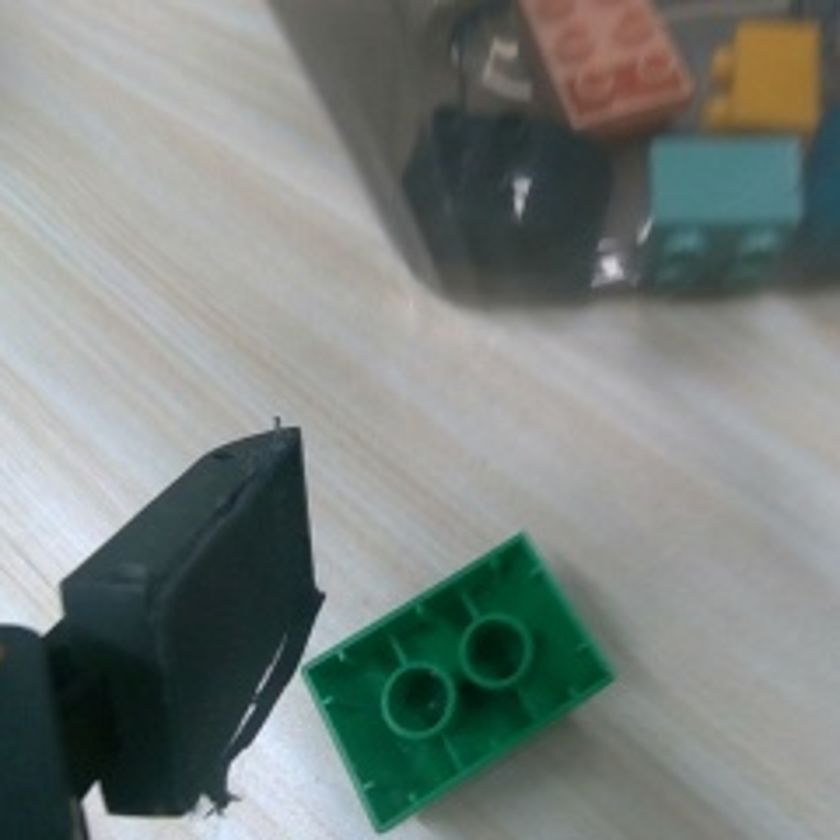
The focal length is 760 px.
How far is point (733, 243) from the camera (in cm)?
17.0
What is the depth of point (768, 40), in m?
0.117
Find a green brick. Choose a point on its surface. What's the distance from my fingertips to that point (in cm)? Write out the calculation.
Where the fingertips would meet: pixel (590, 464), depth: about 11.2 cm
Green brick: pixel (460, 701), depth: about 13.8 cm
Ahead = object depth - fingertip depth = 13.8 - 11.2 = 2.6 cm
Right of the fingertips: about -2.2 cm
Down from the fingertips: about 4.5 cm
Straight-line distance = sqrt(ahead^2 + right^2 + down^2) = sqrt(2.6^2 + (-2.2)^2 + 4.5^2) = 5.6 cm
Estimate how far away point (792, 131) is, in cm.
13.7
